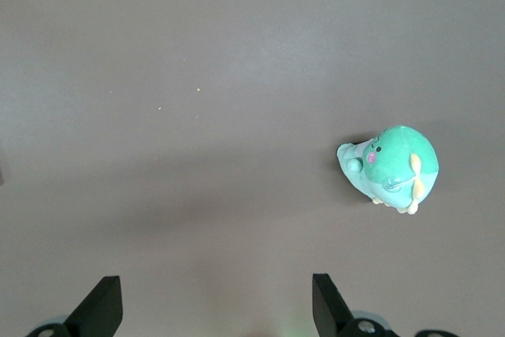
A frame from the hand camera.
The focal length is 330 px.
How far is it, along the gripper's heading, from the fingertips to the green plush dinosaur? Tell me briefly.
I'd say 11.9 inches.
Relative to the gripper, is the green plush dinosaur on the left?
no
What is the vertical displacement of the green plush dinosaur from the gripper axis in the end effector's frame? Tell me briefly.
0.6 inches up.
